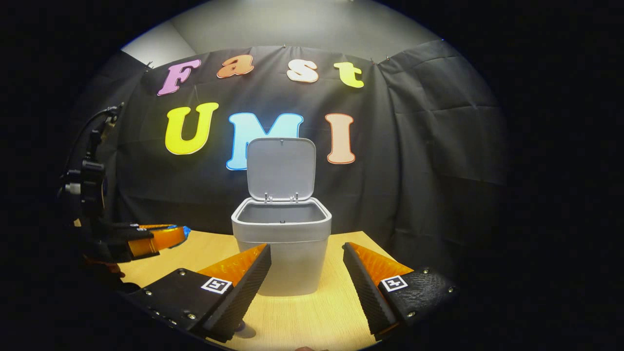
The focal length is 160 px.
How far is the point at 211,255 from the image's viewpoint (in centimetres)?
43.0

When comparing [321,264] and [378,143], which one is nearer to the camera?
[321,264]

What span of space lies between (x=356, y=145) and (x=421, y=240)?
703 mm

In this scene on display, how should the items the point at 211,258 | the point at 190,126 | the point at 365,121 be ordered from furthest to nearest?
the point at 365,121 → the point at 190,126 → the point at 211,258

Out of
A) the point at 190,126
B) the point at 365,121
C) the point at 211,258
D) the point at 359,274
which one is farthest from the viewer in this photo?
the point at 365,121

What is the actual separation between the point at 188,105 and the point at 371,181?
3.538 ft

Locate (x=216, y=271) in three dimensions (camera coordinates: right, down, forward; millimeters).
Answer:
(-66, 76, 78)

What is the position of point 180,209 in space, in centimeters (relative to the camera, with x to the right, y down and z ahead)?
(-63.3, 17.4, 56.4)

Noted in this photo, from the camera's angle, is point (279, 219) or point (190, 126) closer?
point (279, 219)

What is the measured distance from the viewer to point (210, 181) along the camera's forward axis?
605 millimetres

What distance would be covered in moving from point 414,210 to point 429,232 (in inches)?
6.74

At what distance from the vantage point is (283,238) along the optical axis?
9.87 inches

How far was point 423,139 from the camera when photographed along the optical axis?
628 millimetres

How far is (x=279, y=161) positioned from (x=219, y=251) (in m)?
0.457

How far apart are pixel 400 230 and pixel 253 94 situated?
3.743 feet

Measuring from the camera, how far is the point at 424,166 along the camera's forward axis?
639mm

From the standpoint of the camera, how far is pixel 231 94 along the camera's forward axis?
1.924ft

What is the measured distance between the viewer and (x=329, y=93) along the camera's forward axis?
705 millimetres

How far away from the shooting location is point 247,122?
617mm

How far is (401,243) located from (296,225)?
0.819 m

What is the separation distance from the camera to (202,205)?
1.965 feet

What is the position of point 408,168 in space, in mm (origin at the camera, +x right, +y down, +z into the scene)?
(561, -64, 726)

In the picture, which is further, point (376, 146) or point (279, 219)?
point (376, 146)
